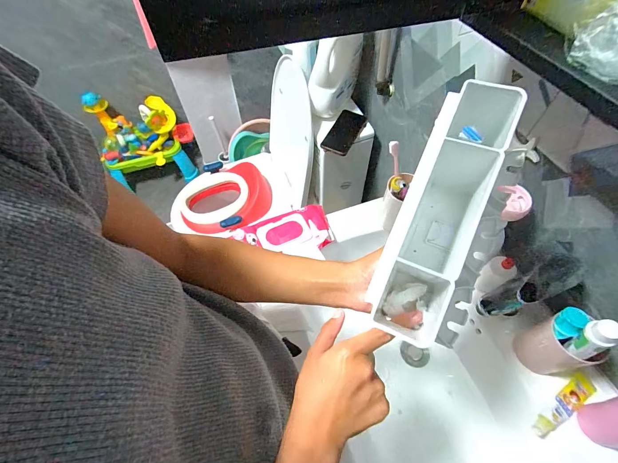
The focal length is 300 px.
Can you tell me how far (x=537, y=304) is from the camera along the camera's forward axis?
512 mm

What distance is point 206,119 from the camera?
1.55 meters

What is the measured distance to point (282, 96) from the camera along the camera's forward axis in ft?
3.29

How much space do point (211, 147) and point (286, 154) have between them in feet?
2.20

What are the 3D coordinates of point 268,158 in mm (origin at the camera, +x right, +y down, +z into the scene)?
(-159, -290, 1202)

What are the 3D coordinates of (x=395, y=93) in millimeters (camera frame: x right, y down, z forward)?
(217, -346, 761)

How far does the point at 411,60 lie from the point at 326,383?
67.5 cm

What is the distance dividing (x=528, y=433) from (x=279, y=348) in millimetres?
458

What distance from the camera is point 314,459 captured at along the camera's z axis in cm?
26.3

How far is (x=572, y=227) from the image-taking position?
442mm

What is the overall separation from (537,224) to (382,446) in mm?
458

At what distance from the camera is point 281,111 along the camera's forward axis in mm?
1060

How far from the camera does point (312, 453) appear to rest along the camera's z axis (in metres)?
0.27

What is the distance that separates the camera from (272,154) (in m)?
1.21

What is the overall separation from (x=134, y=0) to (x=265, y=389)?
1465 millimetres

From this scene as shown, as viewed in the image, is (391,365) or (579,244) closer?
(579,244)

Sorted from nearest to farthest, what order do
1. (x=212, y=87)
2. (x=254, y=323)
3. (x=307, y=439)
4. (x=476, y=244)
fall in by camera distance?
(x=307, y=439)
(x=476, y=244)
(x=254, y=323)
(x=212, y=87)

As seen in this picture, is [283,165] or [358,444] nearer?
[358,444]

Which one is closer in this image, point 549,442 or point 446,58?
point 549,442

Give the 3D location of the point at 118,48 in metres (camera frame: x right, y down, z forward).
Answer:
(-0.848, -0.816, 1.350)

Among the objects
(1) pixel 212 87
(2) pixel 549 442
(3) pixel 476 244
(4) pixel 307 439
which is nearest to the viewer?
(4) pixel 307 439

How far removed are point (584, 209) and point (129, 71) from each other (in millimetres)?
1731

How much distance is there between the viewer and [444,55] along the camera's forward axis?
0.58 metres
